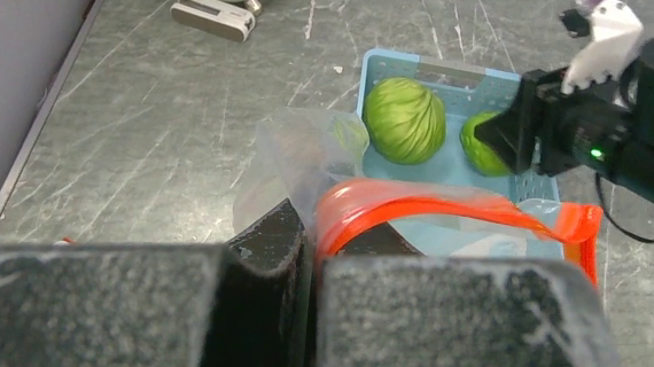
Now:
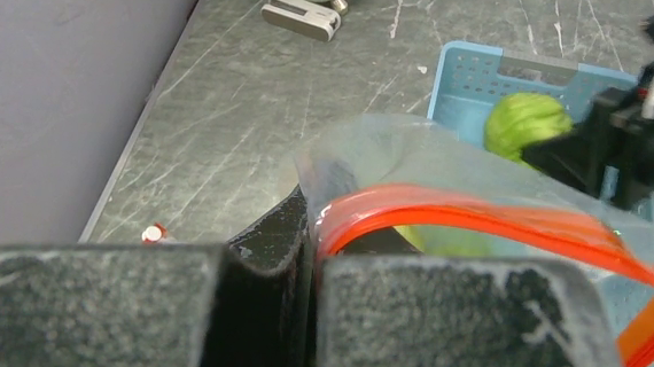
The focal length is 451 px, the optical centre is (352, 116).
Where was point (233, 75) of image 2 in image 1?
[142, 76]
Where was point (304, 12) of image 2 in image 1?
[217, 11]
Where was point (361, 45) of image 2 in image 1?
[277, 45]
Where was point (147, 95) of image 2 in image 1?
[40, 100]
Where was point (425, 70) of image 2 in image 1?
[340, 70]
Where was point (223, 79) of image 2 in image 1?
[131, 81]
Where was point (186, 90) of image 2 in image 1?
[89, 93]
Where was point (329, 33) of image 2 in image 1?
[244, 34]
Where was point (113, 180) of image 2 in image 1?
[4, 195]
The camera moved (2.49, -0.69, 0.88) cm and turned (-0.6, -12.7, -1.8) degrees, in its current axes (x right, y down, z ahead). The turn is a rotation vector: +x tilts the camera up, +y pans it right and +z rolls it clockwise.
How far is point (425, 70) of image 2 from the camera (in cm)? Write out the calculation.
Same point in image 1: (340, 70)
Lens distortion: small
With the camera's turn undone = (340, 70) rotated by (0.6, 12.7, 1.8) degrees = (443, 66)
Shift in x = 443 − 425 = 18 px
Pixels from centre = 443 − 352 = 91 px
Depth = (focal length × move right − pixels from centre × move ahead) ÷ shift = (451 × 2.49 − 91 × 0.88) ÷ 18 = (1122.99 − 80.08) ÷ 18 = 1042.91 ÷ 18 = 57.9 cm
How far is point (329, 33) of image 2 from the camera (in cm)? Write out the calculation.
Same point in image 1: (244, 34)
Lens distortion: small
With the camera's turn undone = (244, 34) rotated by (0.6, 12.7, 1.8) degrees = (348, 30)
Shift in x = 348 − 329 = 19 px
Pixels from centre = 348 − 352 = -4 px
Depth = (focal length × move right − pixels from centre × move ahead) ÷ shift = (451 × 2.49 − (-4) × 0.88) ÷ 19 = (1122.99 − (-3.52)) ÷ 19 = 1126.51 ÷ 19 = 59.3 cm
